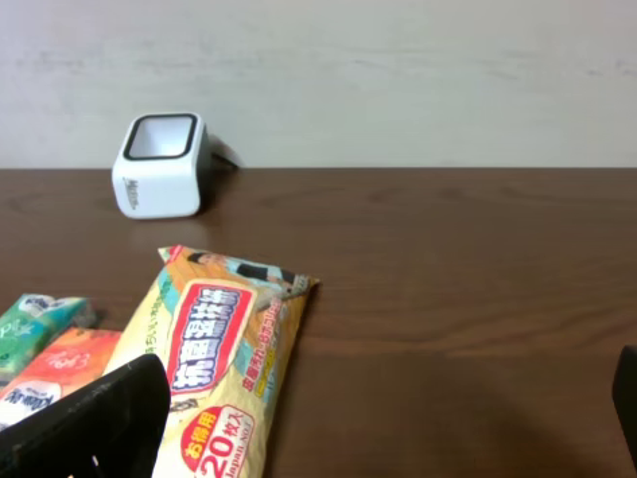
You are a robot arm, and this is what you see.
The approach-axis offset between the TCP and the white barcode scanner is 374 millimetres.
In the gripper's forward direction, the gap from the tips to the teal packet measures 177 millimetres.
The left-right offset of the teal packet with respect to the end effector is 239 millimetres to the left.
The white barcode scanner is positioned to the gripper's left.
